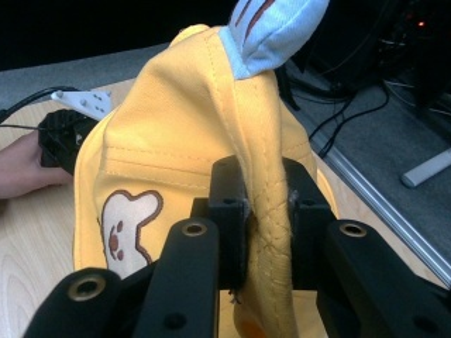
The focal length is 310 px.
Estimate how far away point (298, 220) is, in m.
0.077
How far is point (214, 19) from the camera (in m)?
1.528
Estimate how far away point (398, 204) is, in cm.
127.4
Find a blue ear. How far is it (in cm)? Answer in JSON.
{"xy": [269, 28], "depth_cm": 7.9}
